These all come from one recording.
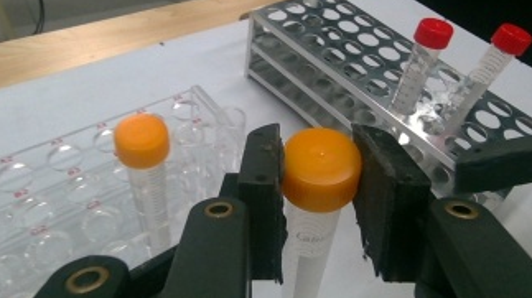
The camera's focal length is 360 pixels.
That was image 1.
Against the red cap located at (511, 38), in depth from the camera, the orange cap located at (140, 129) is closer.
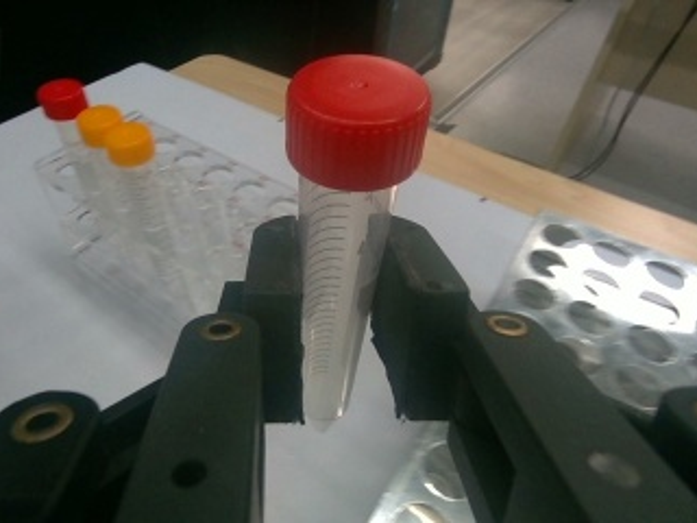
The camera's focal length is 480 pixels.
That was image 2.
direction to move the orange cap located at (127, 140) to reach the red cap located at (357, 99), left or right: right
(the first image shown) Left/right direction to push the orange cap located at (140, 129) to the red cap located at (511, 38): right.
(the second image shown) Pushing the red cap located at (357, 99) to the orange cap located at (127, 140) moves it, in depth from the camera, farther
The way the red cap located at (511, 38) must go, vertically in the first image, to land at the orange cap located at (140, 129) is down.
